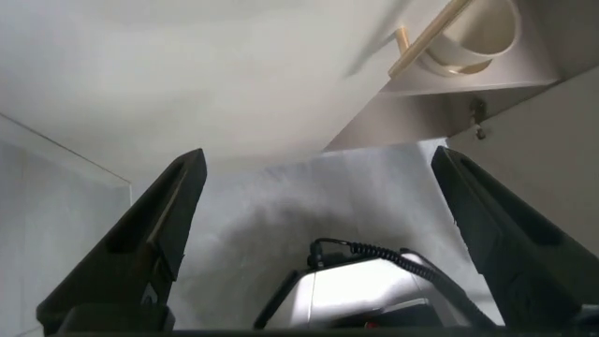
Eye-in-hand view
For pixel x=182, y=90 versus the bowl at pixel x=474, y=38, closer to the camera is pixel x=182, y=90.
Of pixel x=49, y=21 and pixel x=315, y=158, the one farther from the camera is pixel x=315, y=158.
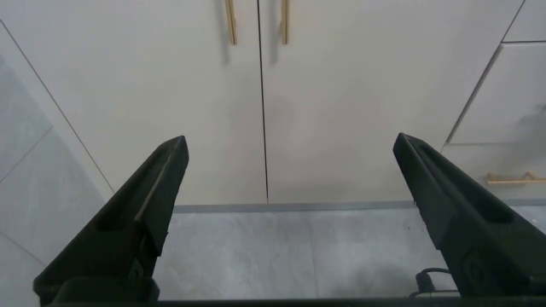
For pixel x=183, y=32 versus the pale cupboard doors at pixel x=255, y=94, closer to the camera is pixel x=183, y=32.
